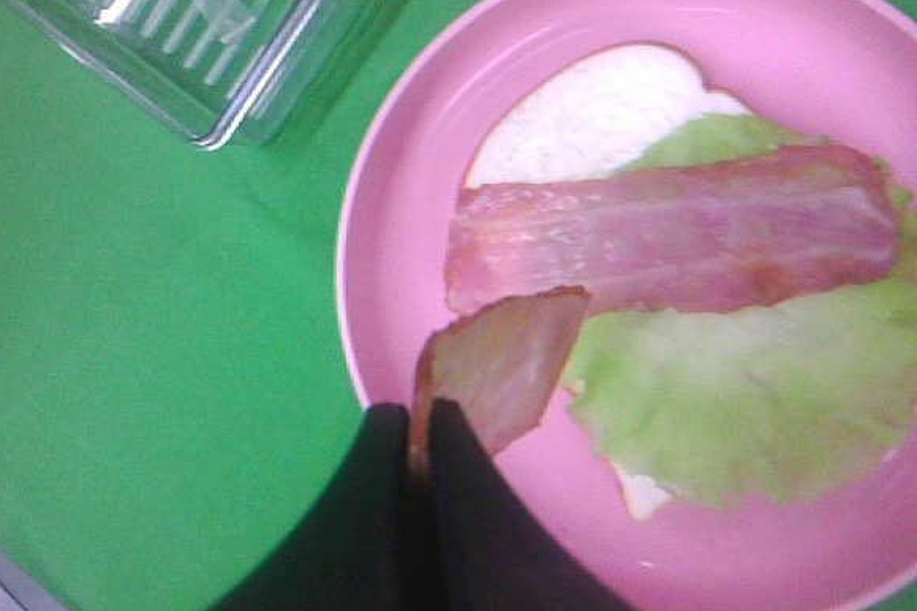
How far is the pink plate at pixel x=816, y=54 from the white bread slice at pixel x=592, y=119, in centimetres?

Just about 7.0 cm.

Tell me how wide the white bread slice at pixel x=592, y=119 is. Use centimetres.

Just about 3.6 cm.

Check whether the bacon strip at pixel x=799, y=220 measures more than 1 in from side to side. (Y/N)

Y.

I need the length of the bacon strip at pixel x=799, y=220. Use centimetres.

Maybe 13.1 cm.

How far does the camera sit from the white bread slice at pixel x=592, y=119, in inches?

Looks like 9.9 in.

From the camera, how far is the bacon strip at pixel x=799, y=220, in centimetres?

The camera is 23.0 cm from the bacon strip at pixel x=799, y=220.

